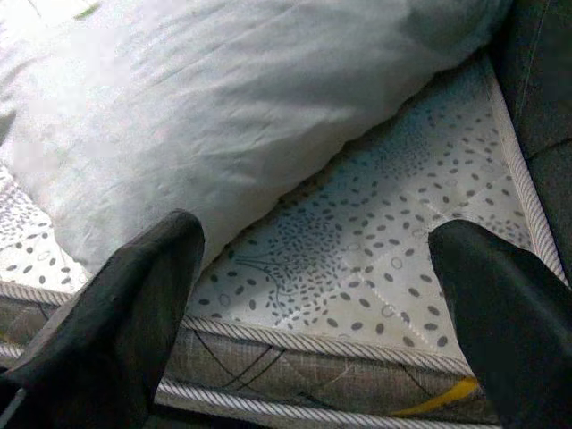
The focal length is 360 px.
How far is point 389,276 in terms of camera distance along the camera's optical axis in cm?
27.8

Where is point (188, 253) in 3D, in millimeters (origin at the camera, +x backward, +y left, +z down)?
(-92, 25, 10)

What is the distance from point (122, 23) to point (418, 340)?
0.327 meters

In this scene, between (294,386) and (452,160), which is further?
(452,160)

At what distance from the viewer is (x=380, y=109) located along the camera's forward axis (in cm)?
33.2

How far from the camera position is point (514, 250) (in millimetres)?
77

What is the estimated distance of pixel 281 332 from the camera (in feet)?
0.845

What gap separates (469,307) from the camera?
0.085 m

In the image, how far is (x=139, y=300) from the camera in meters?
0.065

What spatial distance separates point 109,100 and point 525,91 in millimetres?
382

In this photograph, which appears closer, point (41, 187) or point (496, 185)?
point (41, 187)

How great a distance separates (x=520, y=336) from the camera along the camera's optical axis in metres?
0.067

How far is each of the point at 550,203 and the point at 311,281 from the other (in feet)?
0.690

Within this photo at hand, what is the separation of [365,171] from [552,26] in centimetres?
20.9

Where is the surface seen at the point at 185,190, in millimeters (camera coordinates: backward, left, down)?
(-239, 67, -14)

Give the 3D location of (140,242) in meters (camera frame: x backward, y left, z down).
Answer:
(-0.078, 0.031, 0.007)

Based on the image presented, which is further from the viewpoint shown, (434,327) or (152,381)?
(434,327)

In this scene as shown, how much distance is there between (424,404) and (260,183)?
19.2 cm

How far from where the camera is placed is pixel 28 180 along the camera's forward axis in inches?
11.28

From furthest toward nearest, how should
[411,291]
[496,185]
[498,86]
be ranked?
[498,86]
[496,185]
[411,291]

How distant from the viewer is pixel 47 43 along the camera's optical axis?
1.040 feet

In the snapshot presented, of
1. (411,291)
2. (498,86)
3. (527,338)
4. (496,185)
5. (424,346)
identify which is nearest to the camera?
(527,338)

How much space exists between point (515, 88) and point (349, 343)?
0.330m
